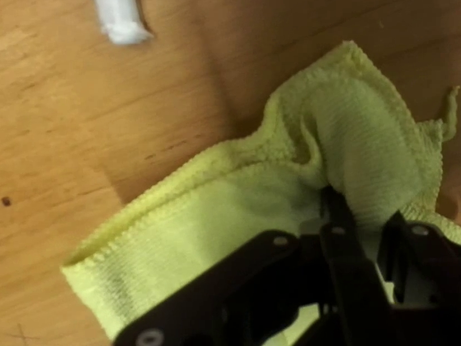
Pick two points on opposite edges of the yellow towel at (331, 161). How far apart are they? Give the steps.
Actual span ≈ 15.4 cm
Edges: (103, 224), (455, 128)
Apparent span = √((455 - 103)² + (224 - 128)²) = 365 px
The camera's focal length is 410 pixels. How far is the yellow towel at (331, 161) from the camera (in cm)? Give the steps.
Distance = focal length · actual span / apparent span = 410 · 15.4 / 365 = 17.3 cm
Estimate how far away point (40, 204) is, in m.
0.19
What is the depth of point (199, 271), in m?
0.17
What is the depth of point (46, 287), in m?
0.21
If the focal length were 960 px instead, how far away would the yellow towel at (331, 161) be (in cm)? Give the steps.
Distance = focal length · actual span / apparent span = 960 · 15.4 / 365 = 40.5 cm
